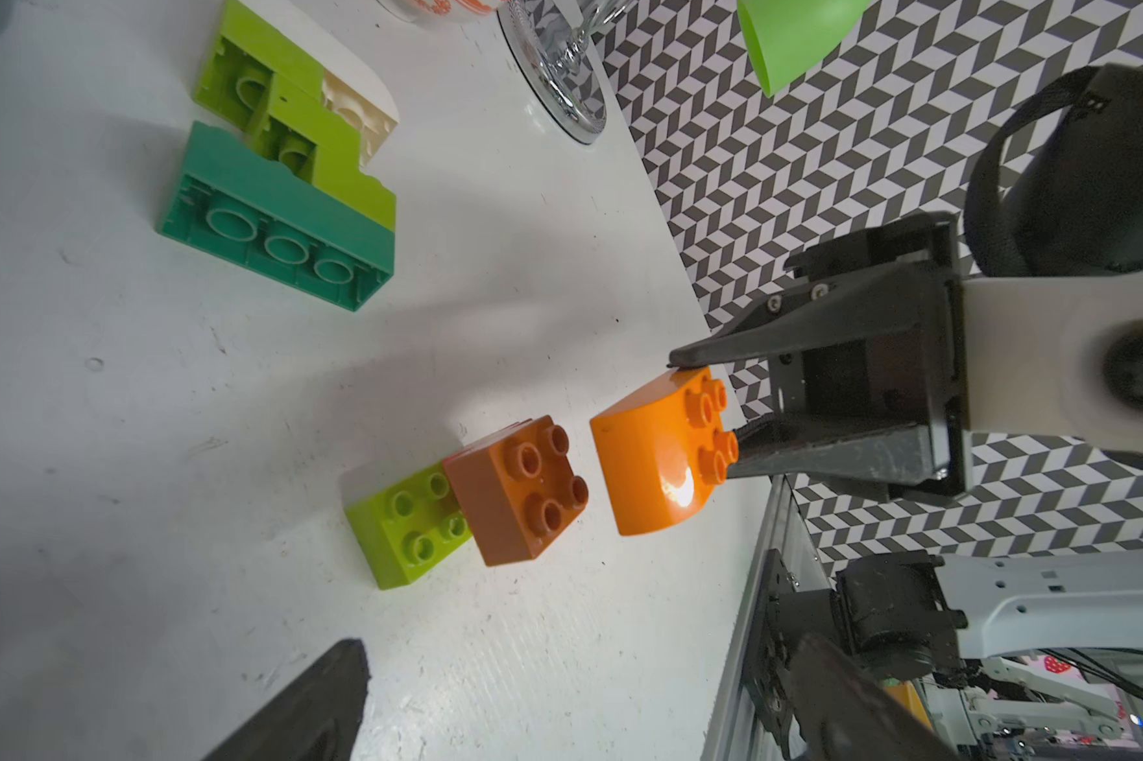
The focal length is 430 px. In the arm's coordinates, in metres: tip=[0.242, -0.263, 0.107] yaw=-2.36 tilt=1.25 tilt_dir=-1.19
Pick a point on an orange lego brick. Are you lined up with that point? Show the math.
Orange lego brick: pixel (665, 446)
Going straight down, the gripper lands at: (354, 669)
Offset right in the picture ≈ 0.015 m
Offset up in the picture ≈ 0.045 m
Picture right, in the arm's axes = (cos(yaw), sin(yaw)) = (cos(-2.36), sin(-2.36)) = (-0.710, -0.704)
Picture up, in the arm's axes = (-sin(yaw), cos(yaw)) = (0.704, -0.710)
Move = offset right · picture right + offset up · picture up = 0.015 · (-0.710, -0.704) + 0.045 · (0.704, -0.710) = (0.021, -0.043) m
Goal = tip + move = (0.242, -0.263) + (0.021, -0.043) = (0.263, -0.306) m
Distance to move = √(0.021² + (-0.043)²) = 0.048 m
Lined up (within 0.02 m)? 0.048 ≥ 0.02, so no
